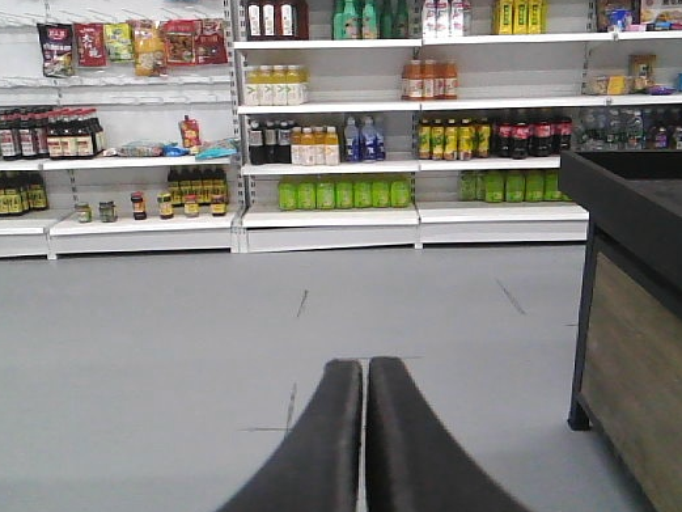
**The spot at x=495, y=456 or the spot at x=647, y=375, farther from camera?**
The spot at x=495, y=456

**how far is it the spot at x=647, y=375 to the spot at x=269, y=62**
2.59 metres

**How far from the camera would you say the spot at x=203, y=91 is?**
3.44 metres

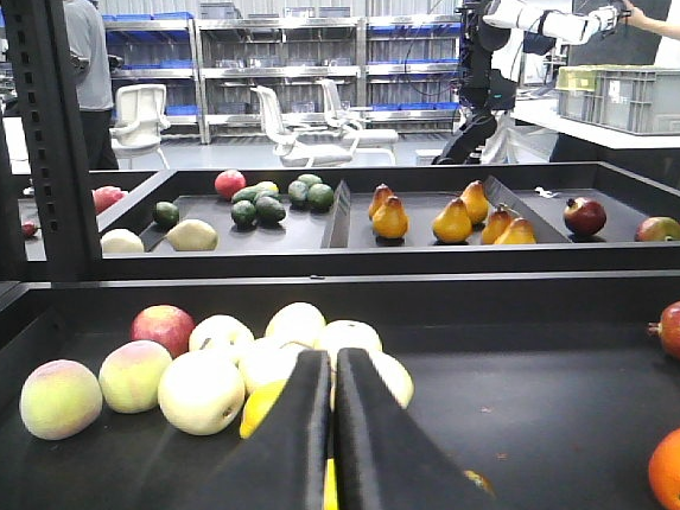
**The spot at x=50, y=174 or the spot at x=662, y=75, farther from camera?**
The spot at x=662, y=75

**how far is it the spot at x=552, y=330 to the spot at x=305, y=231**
0.61 metres

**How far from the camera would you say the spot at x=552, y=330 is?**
0.82 metres

